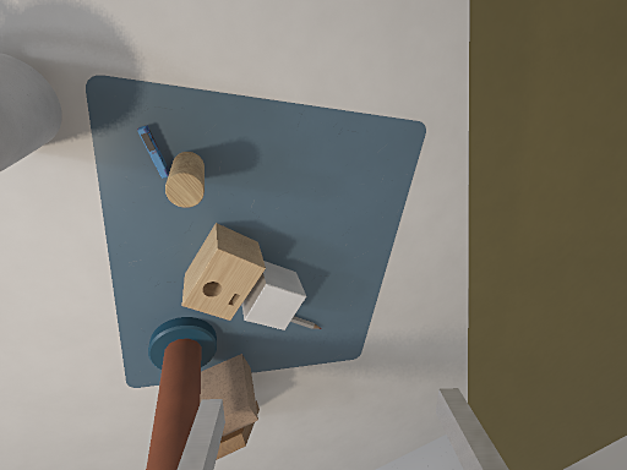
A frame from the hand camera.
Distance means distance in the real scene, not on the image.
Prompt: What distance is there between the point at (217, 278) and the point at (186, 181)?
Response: ~12.1 centimetres.

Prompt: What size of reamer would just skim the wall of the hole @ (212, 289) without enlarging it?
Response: ~2.1 centimetres.

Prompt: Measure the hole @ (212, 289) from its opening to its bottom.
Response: ~2.7 centimetres.

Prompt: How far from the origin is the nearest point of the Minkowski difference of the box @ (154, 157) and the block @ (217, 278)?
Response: ~7.8 centimetres.

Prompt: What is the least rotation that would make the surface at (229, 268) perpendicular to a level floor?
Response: ~90°.

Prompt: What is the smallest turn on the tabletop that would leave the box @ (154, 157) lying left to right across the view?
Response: ~76°.

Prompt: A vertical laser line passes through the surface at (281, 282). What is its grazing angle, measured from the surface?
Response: ~1°.

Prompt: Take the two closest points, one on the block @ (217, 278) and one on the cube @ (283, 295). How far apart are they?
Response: ~1.5 centimetres.

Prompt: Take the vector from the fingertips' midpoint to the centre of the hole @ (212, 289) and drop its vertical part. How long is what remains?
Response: ~13.2 centimetres.

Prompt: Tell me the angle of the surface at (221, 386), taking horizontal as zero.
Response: ~90°.

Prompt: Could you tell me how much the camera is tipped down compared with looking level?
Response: ~58°.

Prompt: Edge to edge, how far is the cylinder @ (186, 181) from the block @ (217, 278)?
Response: ~5.9 centimetres.

